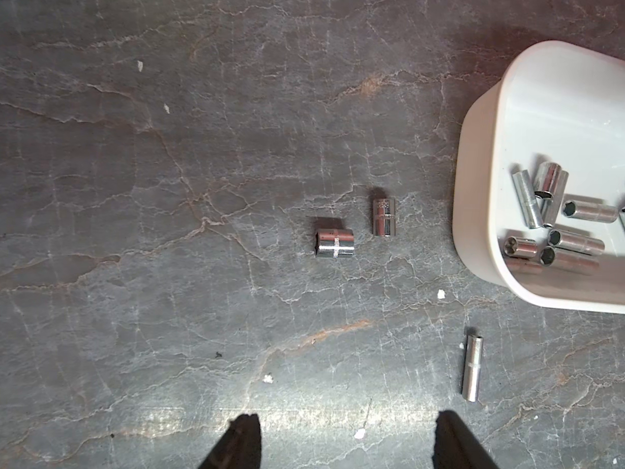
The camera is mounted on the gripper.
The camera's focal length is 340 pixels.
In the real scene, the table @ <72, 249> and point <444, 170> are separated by 10.4 inches, point to point.
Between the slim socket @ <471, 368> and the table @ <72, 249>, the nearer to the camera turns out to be the table.
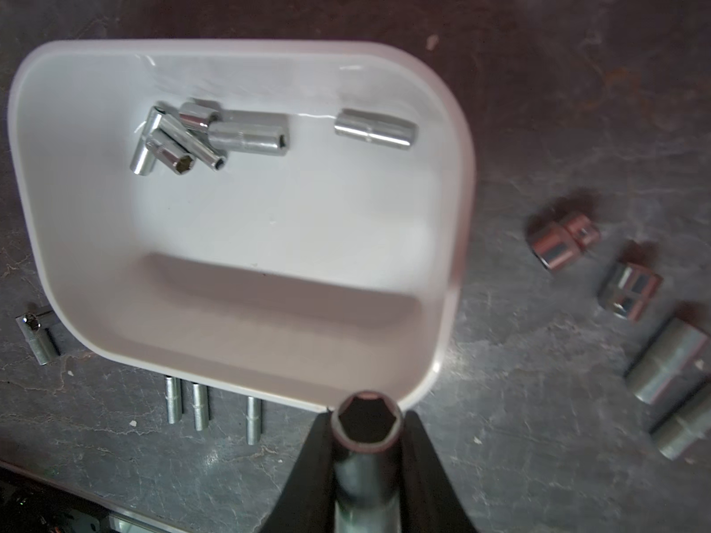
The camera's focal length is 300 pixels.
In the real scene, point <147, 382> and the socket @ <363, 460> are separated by 11.8 inches, point to point.
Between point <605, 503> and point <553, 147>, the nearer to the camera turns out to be point <553, 147>.
